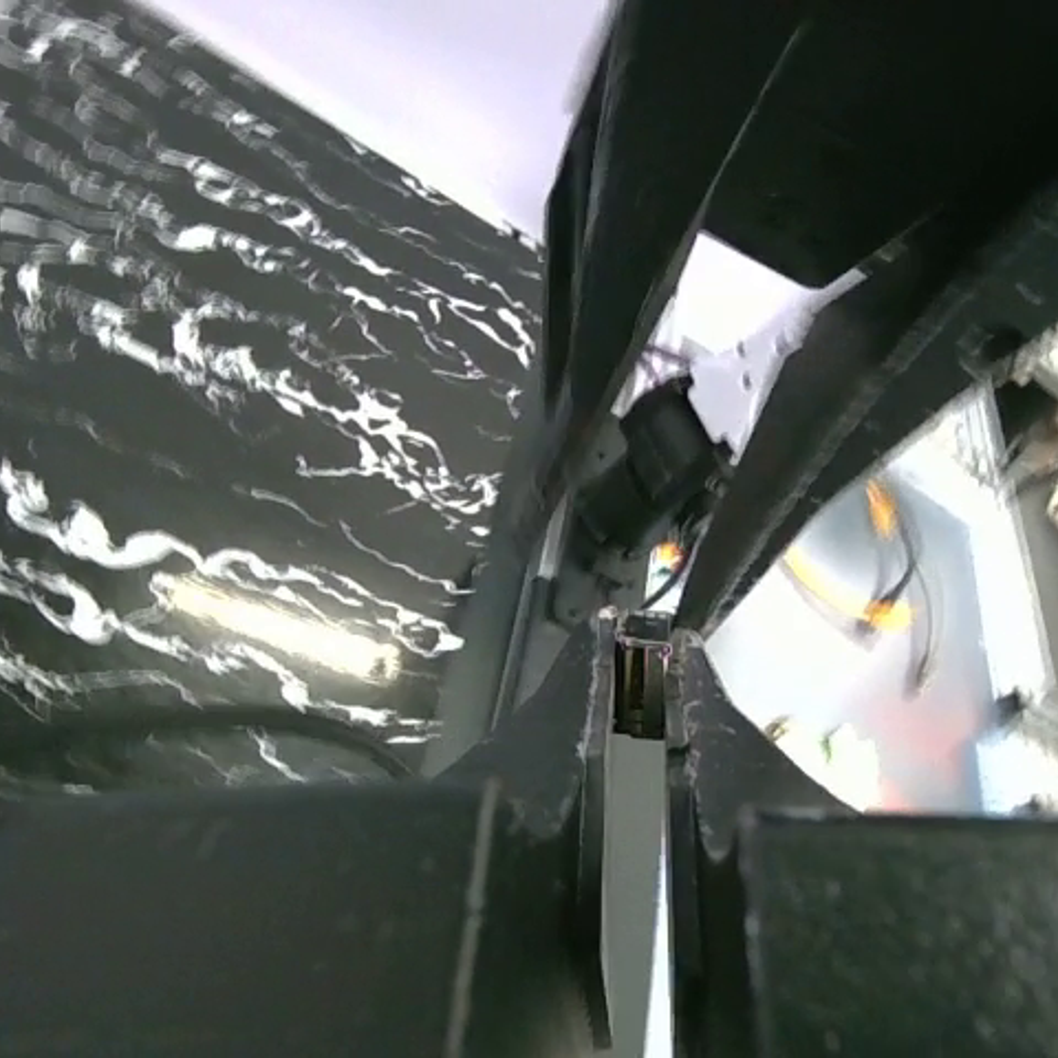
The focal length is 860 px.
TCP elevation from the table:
33.9 centimeters
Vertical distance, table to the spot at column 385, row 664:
0.0 centimeters
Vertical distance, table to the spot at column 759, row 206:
38.0 centimeters
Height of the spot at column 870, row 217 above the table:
39.5 centimeters
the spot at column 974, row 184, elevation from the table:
41.3 centimeters
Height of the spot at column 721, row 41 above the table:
41.2 centimeters
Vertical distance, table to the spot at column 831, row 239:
38.5 centimeters
